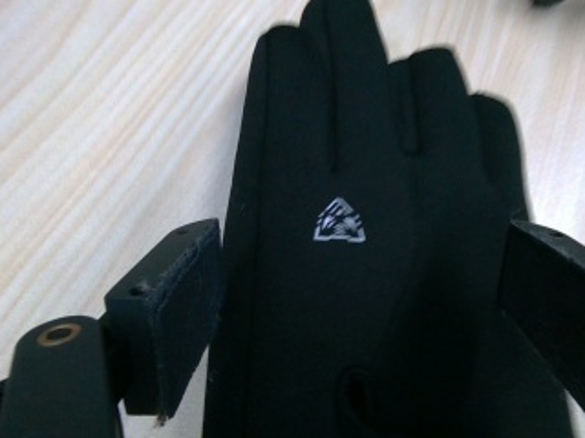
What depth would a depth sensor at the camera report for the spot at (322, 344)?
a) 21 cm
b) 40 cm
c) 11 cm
c
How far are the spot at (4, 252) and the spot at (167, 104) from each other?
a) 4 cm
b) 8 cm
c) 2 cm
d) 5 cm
b
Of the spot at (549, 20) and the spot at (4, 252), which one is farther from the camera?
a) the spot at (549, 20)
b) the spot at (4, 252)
a
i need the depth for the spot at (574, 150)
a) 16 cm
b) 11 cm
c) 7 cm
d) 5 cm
a
